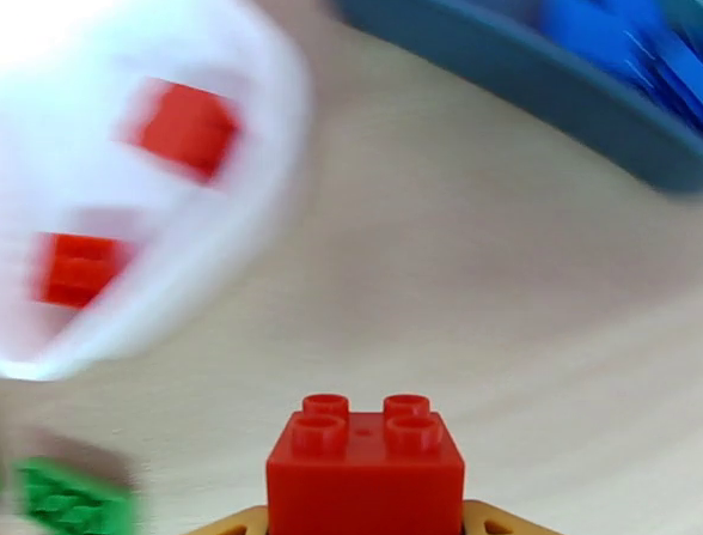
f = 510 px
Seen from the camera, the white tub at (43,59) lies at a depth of 10 in.
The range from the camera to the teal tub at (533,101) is 7 in.
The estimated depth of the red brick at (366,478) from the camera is 3 in.
